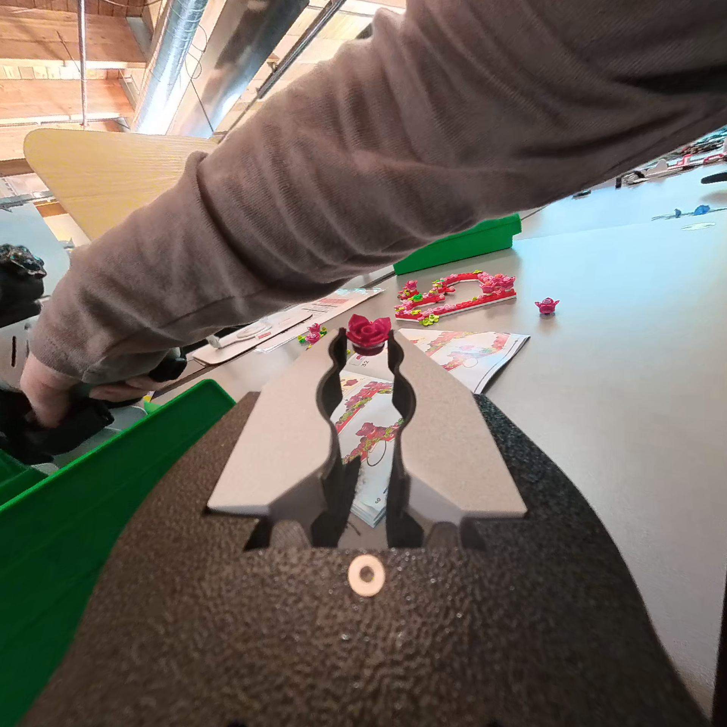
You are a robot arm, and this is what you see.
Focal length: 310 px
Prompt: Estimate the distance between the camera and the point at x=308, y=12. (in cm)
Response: 379.1 centimetres

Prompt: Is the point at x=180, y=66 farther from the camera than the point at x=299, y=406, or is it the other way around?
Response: the point at x=180, y=66

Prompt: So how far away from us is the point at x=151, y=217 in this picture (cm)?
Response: 16.4 centimetres

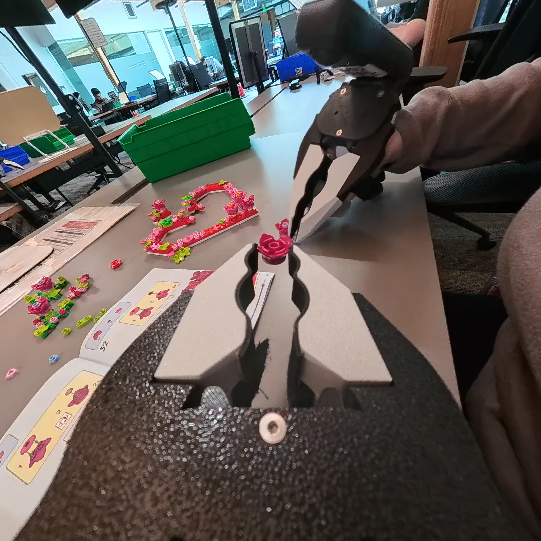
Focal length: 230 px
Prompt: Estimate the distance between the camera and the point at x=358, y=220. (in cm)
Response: 26.8 centimetres

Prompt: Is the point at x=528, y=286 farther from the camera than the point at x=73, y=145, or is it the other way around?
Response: the point at x=73, y=145

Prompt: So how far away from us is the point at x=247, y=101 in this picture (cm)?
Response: 253.4 centimetres

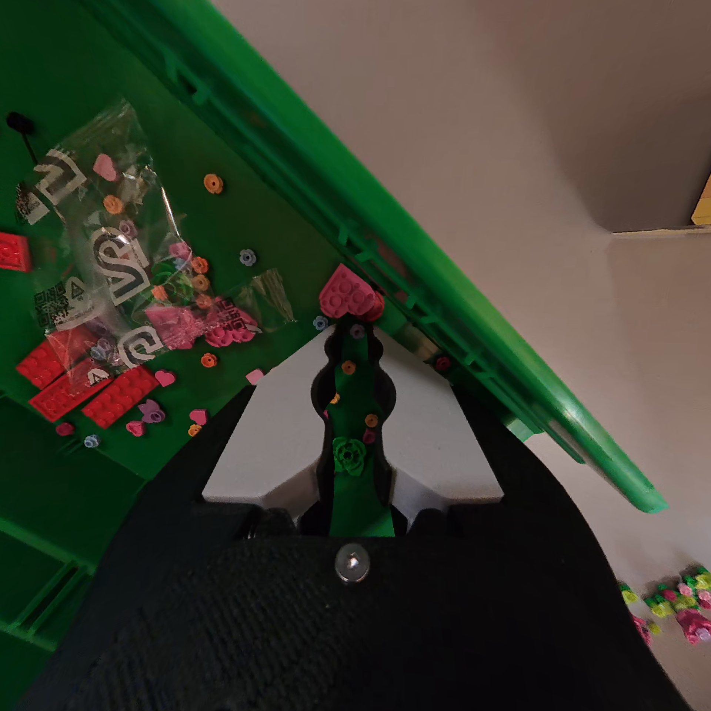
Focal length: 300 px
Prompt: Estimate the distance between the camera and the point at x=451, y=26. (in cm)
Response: 11.6 centimetres

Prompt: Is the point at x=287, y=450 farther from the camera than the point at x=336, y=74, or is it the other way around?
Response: the point at x=336, y=74

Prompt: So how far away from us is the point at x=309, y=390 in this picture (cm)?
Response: 9.4 centimetres

